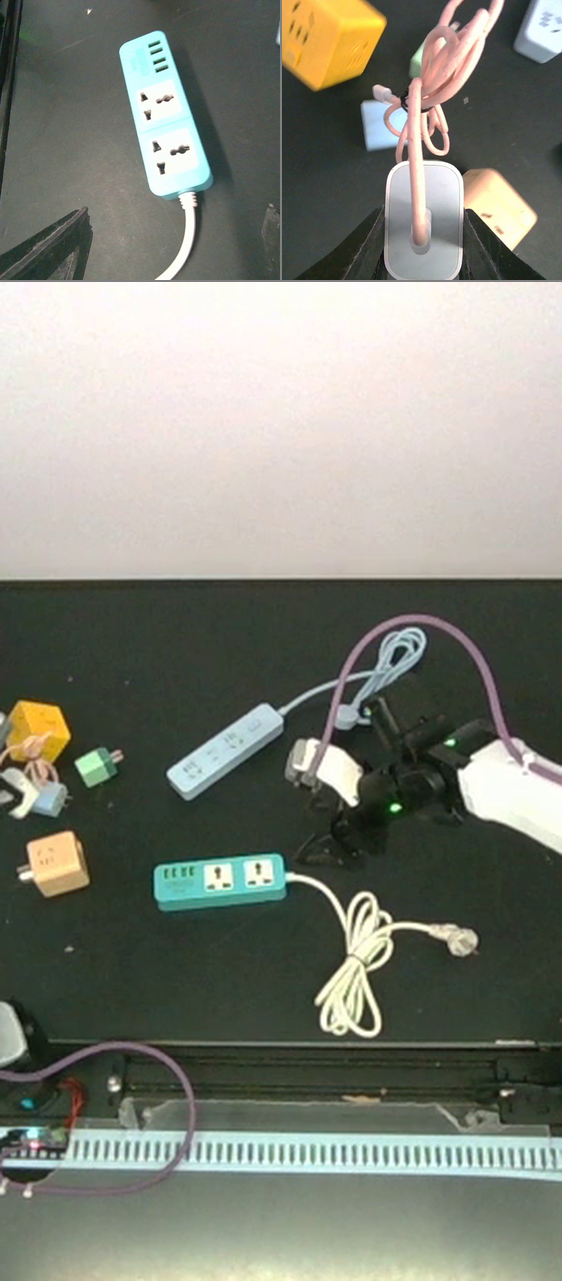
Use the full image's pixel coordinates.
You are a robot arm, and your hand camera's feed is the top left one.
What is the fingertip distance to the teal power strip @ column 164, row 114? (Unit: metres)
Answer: 0.117m
